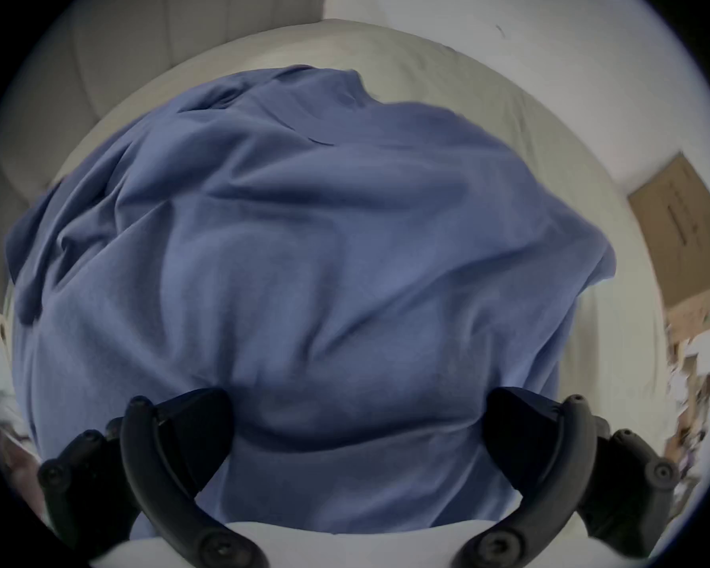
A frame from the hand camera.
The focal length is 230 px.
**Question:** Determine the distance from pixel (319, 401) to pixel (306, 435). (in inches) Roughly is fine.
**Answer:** 1 inch

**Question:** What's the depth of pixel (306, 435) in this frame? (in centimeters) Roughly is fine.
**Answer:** 11 centimeters

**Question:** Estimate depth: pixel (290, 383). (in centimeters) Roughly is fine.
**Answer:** 11 centimeters

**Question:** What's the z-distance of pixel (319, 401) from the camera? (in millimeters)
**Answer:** 111 millimeters

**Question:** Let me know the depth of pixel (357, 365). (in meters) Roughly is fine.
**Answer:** 0.12 meters

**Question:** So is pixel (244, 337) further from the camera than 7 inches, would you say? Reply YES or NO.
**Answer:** NO

